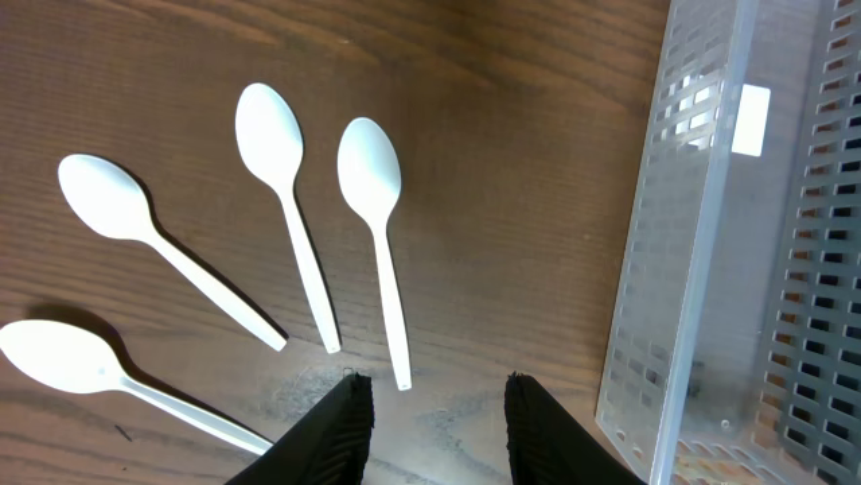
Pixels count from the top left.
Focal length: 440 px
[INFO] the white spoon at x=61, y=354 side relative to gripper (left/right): left
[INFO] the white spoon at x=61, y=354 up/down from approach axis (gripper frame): down by 10cm
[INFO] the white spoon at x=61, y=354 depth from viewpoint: 25cm
